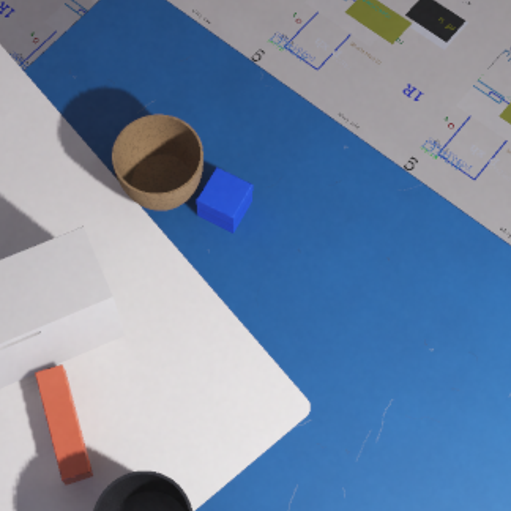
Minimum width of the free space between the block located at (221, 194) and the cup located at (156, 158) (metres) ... 0.006 m
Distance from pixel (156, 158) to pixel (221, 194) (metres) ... 0.078 m
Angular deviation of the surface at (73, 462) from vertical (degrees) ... 90°
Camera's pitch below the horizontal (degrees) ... 69°
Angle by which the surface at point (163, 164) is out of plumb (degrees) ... 90°
